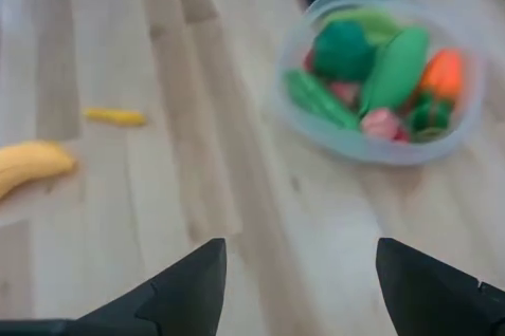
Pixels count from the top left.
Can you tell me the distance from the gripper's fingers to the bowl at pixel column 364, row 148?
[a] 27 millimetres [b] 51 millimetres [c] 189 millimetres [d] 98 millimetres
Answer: [c] 189 millimetres
